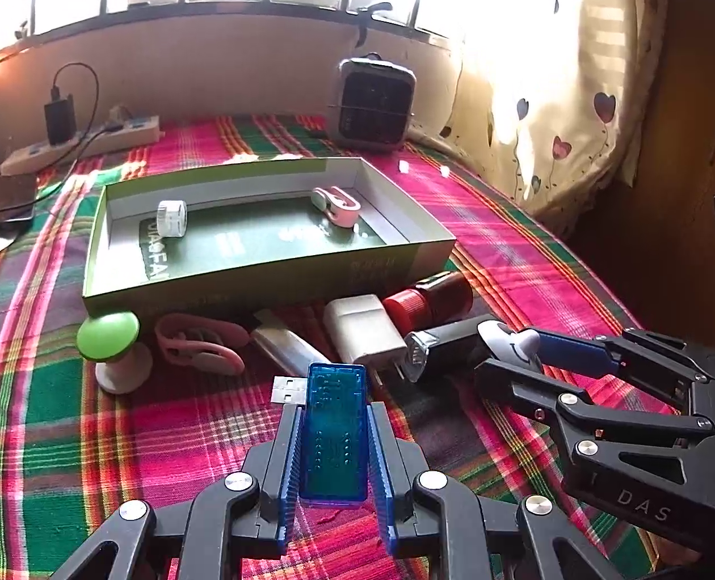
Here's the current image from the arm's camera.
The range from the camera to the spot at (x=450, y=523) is 6 cm.
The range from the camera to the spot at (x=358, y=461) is 10 cm.
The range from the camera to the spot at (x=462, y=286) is 21 cm.
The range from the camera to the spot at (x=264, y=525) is 6 cm.
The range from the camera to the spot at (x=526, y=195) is 58 cm.
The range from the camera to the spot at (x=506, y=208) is 43 cm.
